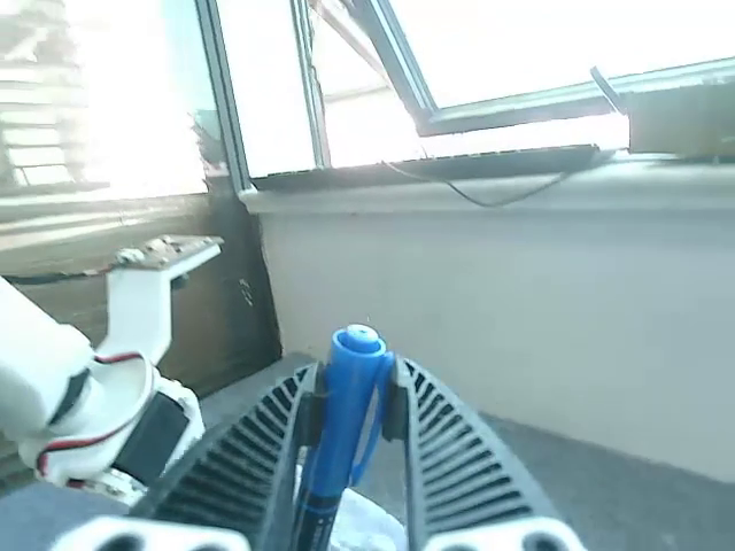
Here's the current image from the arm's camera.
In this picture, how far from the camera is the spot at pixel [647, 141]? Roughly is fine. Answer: 44 centimetres
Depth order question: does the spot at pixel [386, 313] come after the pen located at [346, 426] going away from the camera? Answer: yes
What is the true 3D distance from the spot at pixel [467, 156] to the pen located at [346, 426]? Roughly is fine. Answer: 44 centimetres
